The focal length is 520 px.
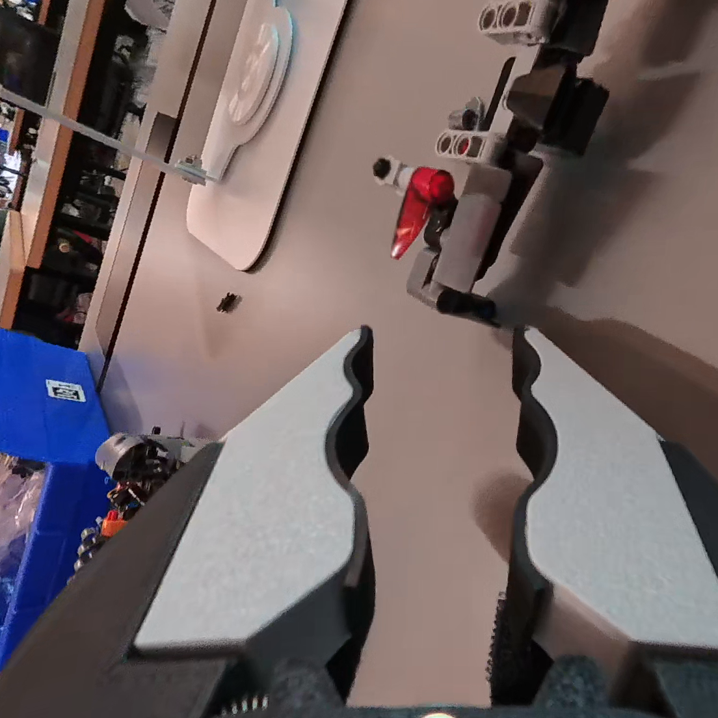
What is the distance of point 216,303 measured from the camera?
37.1cm

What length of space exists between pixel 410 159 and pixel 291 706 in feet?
0.669

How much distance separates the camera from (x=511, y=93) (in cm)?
12.7

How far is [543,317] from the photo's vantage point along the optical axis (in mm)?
148

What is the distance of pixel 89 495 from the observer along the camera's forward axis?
46.7cm

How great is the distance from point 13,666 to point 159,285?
0.455 m

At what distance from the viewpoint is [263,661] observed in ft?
0.210

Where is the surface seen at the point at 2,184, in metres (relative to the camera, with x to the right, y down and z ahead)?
(-2.175, -1.081, 3.841)

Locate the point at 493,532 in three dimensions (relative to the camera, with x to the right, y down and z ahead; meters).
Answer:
(0.042, 0.052, 0.148)

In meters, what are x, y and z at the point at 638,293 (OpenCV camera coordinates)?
(0.073, -0.016, 0.125)

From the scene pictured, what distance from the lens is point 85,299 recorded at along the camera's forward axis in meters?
2.103

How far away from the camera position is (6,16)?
123.26 inches

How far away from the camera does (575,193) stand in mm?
147

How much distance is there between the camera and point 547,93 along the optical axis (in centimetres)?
12.0
